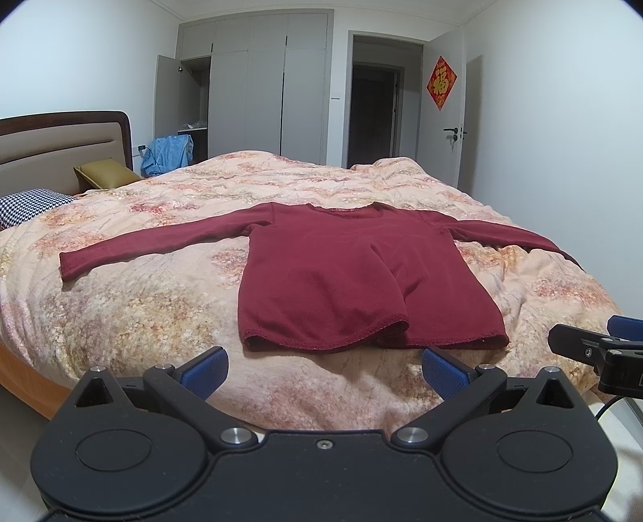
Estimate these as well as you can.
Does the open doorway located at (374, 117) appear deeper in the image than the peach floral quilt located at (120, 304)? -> yes
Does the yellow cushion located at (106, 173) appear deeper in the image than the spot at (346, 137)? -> no
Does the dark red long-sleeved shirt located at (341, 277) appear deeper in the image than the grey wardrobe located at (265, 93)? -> no
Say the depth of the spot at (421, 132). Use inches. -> approximately 110.4 inches
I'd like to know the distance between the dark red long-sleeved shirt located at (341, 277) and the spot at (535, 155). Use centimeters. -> approximately 209.2 centimeters
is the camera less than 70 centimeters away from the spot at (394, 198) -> no
